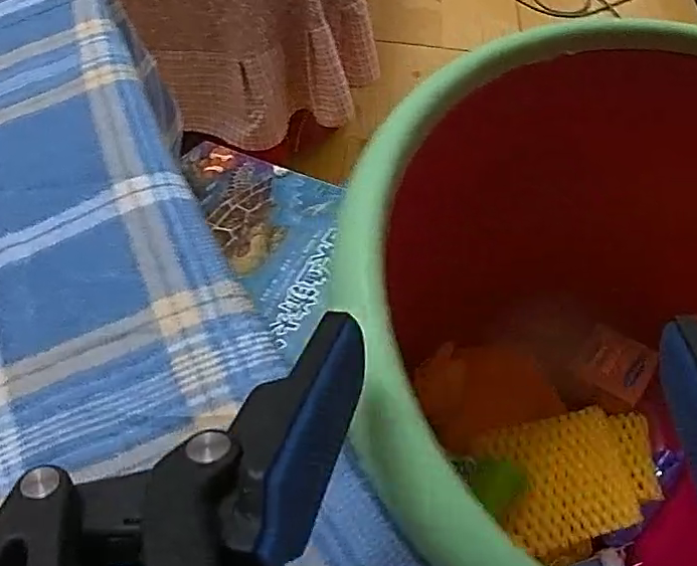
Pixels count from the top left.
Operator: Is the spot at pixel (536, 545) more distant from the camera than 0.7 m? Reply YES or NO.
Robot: NO
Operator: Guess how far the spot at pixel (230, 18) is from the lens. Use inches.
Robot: about 25.6 in
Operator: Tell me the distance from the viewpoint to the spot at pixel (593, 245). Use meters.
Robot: about 0.313 m
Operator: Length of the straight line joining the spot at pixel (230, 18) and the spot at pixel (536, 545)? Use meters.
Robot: about 0.604 m
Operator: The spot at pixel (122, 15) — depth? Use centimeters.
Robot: about 26.9 cm
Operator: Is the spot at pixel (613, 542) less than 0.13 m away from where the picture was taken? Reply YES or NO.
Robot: NO
